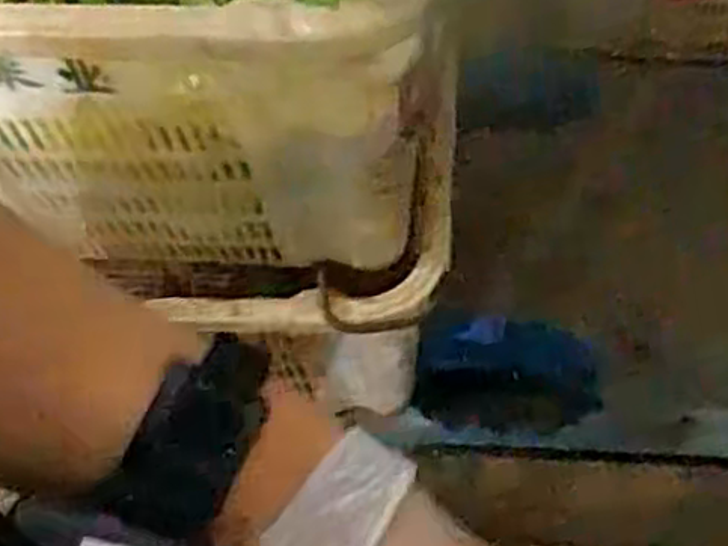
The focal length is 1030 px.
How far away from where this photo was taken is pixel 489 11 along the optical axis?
4.100ft

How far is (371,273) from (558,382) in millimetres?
414

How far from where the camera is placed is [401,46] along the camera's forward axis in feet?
1.894

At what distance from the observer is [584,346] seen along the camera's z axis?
119.6 cm

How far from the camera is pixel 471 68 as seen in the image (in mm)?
1314

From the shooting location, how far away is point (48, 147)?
69.9 cm

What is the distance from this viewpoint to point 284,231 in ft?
2.626

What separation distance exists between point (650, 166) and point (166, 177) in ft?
2.598

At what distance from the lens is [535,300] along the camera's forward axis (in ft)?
4.206

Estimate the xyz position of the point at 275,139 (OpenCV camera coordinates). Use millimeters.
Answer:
(-58, -88, 682)

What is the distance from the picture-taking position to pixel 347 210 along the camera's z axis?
2.567 feet

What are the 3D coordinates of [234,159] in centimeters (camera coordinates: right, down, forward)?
(-8.7, -7.7, 70.4)

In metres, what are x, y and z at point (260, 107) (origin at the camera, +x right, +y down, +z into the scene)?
(-0.064, -0.102, 0.641)

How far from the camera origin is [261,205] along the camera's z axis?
76.5cm

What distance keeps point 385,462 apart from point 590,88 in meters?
1.071

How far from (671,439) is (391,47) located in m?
0.729
